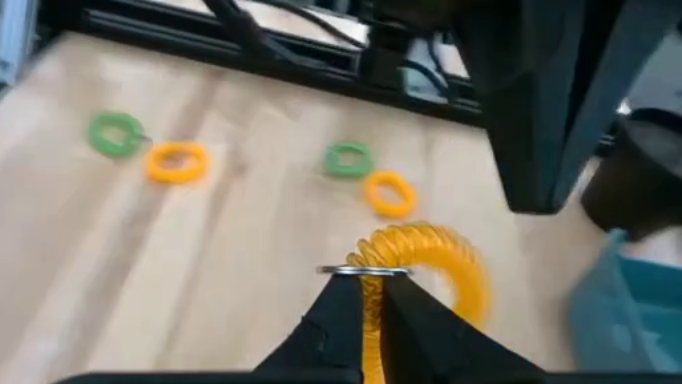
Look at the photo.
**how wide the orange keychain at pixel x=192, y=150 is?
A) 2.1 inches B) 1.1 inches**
A)

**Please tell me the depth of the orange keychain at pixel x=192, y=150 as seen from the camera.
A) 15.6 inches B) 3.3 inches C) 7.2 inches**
A)

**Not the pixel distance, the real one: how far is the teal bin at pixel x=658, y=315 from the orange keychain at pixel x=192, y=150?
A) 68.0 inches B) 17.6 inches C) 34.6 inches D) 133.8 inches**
B)

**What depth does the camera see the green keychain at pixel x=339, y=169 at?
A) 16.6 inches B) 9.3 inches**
A)

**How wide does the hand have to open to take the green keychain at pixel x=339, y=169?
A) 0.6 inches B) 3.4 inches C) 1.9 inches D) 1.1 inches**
C)

